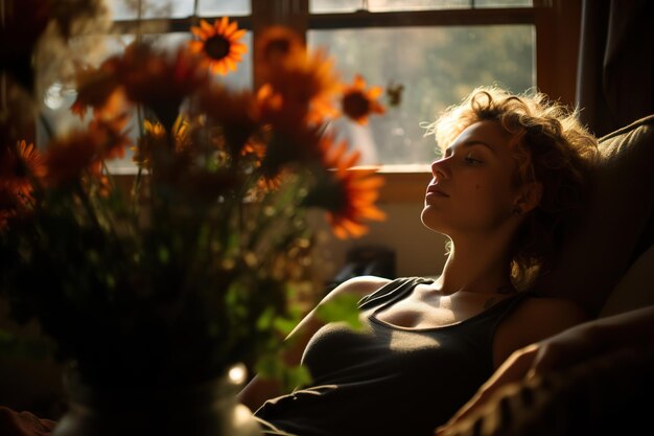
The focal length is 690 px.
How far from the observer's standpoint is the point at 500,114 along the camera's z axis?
5.14 ft

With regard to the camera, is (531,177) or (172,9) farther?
(531,177)

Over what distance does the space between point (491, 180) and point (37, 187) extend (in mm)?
1036

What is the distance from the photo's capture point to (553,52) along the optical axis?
7.91 ft

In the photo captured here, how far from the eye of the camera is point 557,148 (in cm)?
153

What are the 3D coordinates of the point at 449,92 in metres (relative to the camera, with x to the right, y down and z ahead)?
(0.46, -0.47, 2.58)

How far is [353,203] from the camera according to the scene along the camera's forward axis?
628mm

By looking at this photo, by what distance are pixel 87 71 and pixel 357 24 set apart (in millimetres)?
2031

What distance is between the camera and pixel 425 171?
249cm

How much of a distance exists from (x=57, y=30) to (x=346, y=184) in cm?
30

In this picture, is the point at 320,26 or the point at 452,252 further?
the point at 320,26

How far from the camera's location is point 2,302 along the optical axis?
2617 mm

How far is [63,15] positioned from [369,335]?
891 millimetres

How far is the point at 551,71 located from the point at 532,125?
982 mm

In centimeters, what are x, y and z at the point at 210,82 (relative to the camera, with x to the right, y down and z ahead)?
(-10, -12, 60)

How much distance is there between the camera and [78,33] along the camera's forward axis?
65 centimetres

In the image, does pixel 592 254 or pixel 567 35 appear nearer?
pixel 592 254

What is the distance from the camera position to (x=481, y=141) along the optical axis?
4.95 feet

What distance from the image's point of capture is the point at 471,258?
4.96 feet

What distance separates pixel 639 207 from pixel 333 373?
2.28 feet

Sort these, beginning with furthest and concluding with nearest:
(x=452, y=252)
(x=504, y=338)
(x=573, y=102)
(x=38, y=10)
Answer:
(x=573, y=102)
(x=452, y=252)
(x=504, y=338)
(x=38, y=10)

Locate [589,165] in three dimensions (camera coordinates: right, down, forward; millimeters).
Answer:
(590, -117, 1546)

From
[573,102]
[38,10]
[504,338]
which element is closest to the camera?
[38,10]
